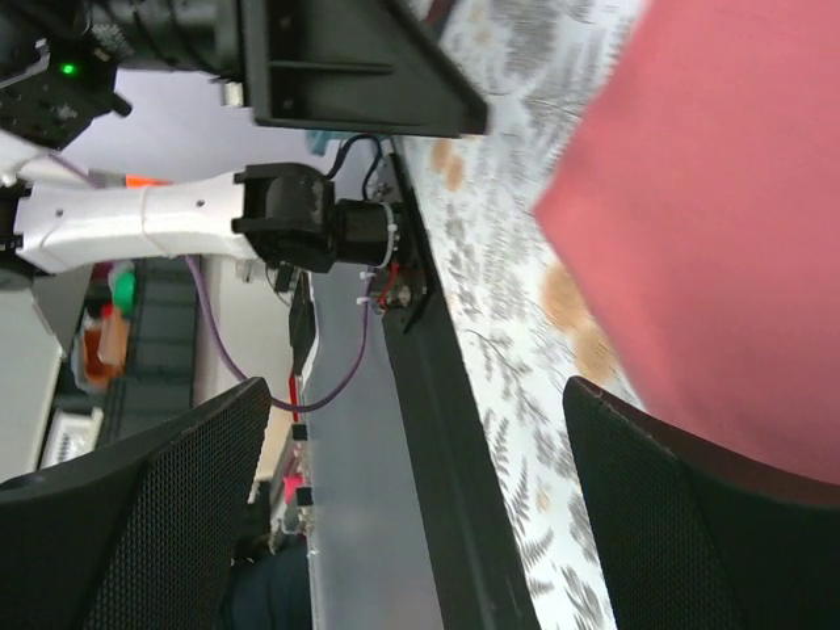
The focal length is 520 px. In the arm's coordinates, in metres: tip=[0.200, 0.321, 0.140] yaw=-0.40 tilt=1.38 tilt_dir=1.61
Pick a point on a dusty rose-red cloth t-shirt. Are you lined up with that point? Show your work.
Dusty rose-red cloth t-shirt: pixel (689, 209)
Spot straight below the gripper: (679, 399)
Gap right in the image ≈ 0.014 m
Gap up in the image ≈ 0.071 m
Image right, in the arm's axes = (cos(yaw), sin(yaw)) = (cos(-0.40), sin(-0.40)) = (0.921, -0.389)
Image up, in the arm's axes = (-sin(yaw), cos(yaw)) = (0.389, 0.921)
Move = gap right × image right + gap up × image up = 0.014 × (0.921, -0.389) + 0.071 × (0.389, 0.921) = (0.041, 0.060) m
Goal = tip + move = (0.200, 0.321) + (0.041, 0.060) = (0.241, 0.381) m
Distance to move = √(0.041² + 0.060²) = 0.073 m
Lined up (within 0.02 m)? 0.073 ≥ 0.02, so no
